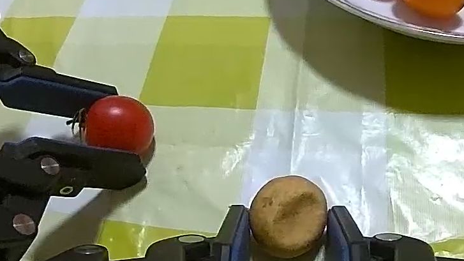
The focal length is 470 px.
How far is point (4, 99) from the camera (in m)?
0.160
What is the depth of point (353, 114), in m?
0.201
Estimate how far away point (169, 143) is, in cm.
19.8
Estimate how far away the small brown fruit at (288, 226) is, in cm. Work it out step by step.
True size ≈ 2.6 cm
Edges: (288, 176), (288, 259)
Size in pixels = 259 − 176 = 83 px
Distance from the camera = focal length × true size / size in pixels = 470 × 2.6 / 83 = 14.7 cm
